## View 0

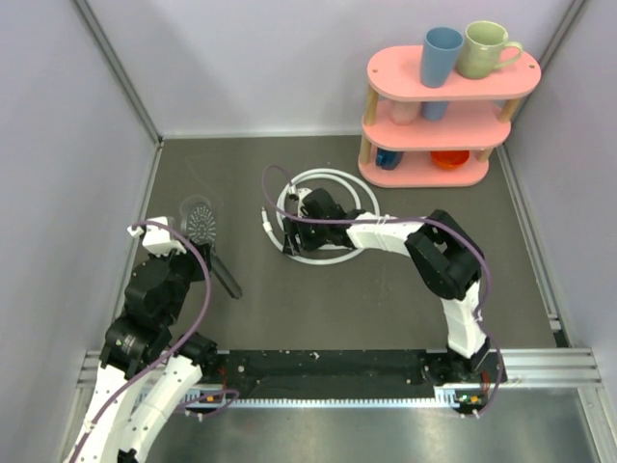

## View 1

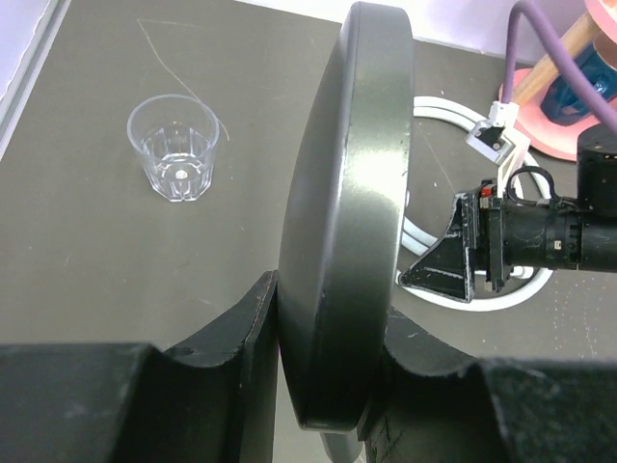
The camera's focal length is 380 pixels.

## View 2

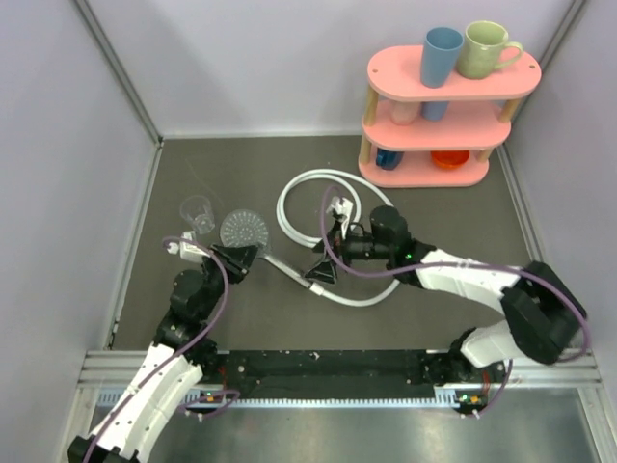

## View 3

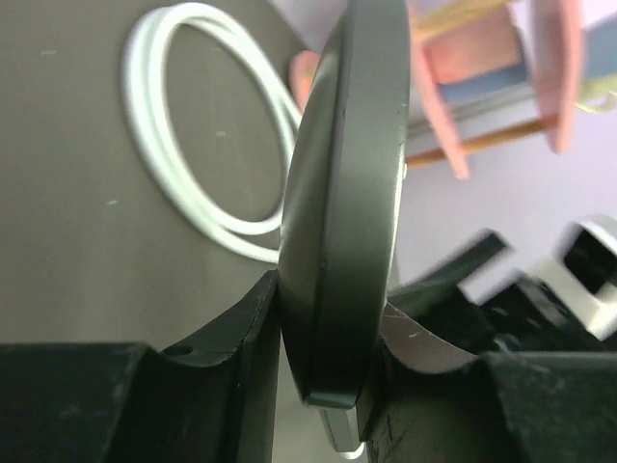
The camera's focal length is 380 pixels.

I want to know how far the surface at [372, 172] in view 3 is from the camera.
The depth of the surface at [372, 172] in view 3 is 6.8 cm.
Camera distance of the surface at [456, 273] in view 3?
The camera is separated from the surface at [456, 273] in view 3 by 28.2 cm.
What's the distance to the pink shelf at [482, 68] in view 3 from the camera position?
The distance from the camera to the pink shelf at [482, 68] in view 3 is 53.1 cm.
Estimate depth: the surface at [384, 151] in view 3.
From where the picture was taken, the surface at [384, 151] in view 3 is about 6.8 cm away.
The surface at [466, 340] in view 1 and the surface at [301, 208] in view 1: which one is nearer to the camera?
In the depth comparison of the surface at [466, 340] in view 1 and the surface at [301, 208] in view 1, the closer one is the surface at [301, 208] in view 1.
